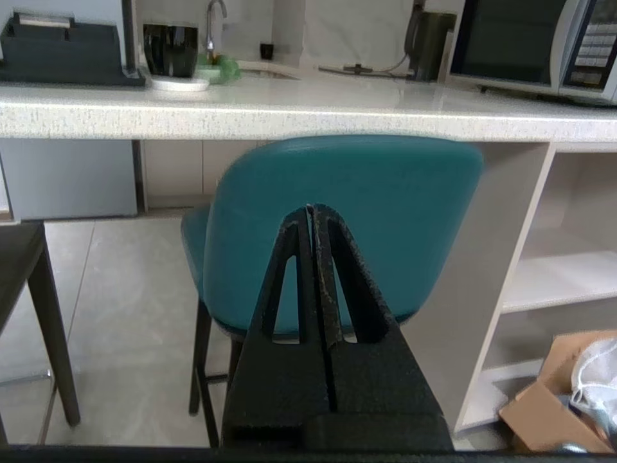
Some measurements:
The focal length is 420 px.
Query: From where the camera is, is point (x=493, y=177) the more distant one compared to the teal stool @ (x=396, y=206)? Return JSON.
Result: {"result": true}
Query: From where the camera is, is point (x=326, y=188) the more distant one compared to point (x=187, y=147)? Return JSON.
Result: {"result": false}
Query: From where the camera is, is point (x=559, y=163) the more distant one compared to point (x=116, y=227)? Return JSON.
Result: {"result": false}
